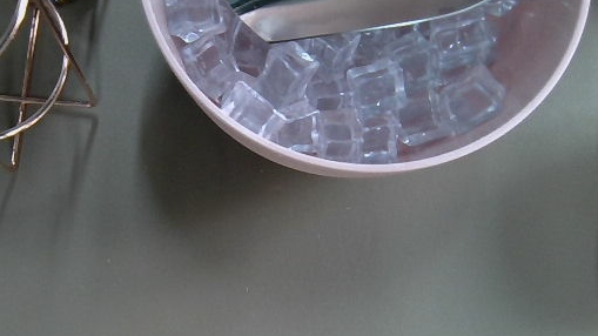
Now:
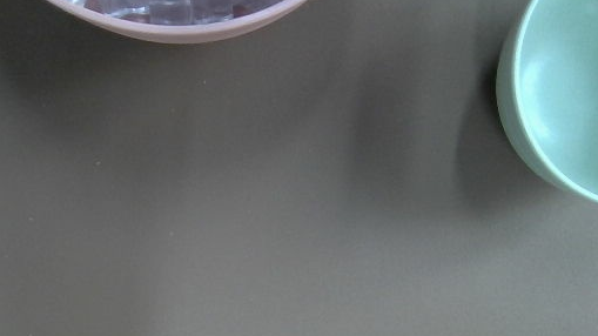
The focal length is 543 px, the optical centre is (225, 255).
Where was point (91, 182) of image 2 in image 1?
[240, 309]
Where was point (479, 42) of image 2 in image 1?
out of view
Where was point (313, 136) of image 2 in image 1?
[456, 258]
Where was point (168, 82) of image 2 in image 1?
[313, 211]
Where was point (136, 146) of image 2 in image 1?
[284, 272]
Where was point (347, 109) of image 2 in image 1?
[486, 232]
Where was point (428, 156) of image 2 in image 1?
[569, 274]
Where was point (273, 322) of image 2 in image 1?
out of view
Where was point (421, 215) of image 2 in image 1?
[570, 332]
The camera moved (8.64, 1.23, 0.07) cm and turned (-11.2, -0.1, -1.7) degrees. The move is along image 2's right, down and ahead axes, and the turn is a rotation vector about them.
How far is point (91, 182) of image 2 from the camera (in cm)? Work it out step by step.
In image 1: (240, 309)
Lens distortion: small
Corrected for the turn = (240, 309) rotated by (11.2, 0.1, 1.7) degrees = (241, 203)
Parallax in x = 241 − 91 = 150 px
Pixels from centre = 241 − 225 = 16 px
Depth = (focal length × move right − pixels from centre × move ahead) / parallax = (543 × 8.64 − 16 × 0.07) / 150 = (4691.52 − 1.12) / 150 = 4690.4 / 150 = 31.3 cm
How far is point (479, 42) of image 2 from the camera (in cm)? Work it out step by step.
In image 1: out of view, so can't triangulate
Estimated depth ≈ 30.9 cm
